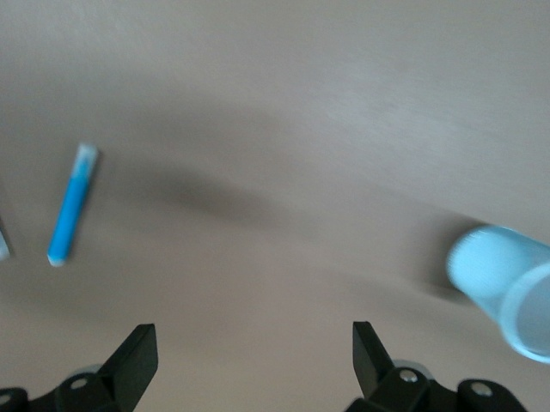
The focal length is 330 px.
Q: To push the blue cup toward the gripper, which side of it should your hand go on, left or right, as seen from the camera?
A) left
B) right
A: B) right
Q: Would nudging the camera rightward bring the blue cup closer to the middle of the view?
A) no
B) yes
A: B) yes
